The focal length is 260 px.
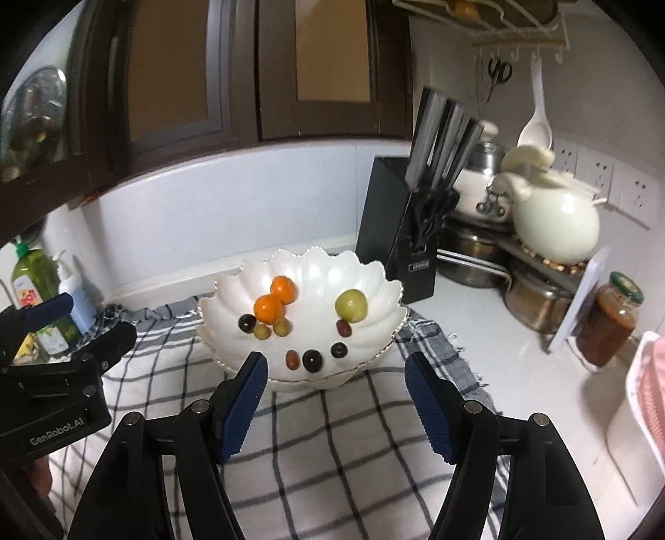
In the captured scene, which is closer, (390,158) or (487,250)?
(390,158)

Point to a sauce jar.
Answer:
(609, 320)

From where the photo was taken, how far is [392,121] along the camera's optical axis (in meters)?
0.495

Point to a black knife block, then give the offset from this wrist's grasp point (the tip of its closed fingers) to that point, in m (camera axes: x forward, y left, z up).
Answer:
(401, 232), offset (0.226, -0.092, 0.114)

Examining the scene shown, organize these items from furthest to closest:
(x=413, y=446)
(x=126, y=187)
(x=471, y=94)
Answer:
(x=471, y=94) > (x=126, y=187) > (x=413, y=446)

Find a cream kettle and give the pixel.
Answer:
(552, 219)

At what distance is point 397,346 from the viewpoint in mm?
344

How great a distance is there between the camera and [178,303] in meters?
0.423

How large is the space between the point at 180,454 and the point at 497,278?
0.537m

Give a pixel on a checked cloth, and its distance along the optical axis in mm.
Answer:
(324,440), 233 mm

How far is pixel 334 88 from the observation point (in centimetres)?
42.6

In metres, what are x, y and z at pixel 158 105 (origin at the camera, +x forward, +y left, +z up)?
(0.354, 0.394, 0.401)

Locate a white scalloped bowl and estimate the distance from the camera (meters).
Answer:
[374,283], 0.395 meters

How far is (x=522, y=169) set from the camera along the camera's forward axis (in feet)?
0.915

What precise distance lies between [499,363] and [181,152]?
706mm

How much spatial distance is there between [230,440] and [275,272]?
1.269 feet

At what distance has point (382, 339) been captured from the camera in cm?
30.9

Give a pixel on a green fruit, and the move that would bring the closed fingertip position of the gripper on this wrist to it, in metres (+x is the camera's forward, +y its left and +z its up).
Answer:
(351, 306), offset (0.228, -0.020, 0.008)

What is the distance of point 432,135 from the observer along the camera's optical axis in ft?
0.796

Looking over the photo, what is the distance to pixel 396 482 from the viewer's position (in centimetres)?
18.8

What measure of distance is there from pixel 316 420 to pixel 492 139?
544 millimetres

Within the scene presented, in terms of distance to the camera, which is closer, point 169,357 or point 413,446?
point 413,446

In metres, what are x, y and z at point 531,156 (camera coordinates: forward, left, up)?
(0.237, -0.262, 0.174)
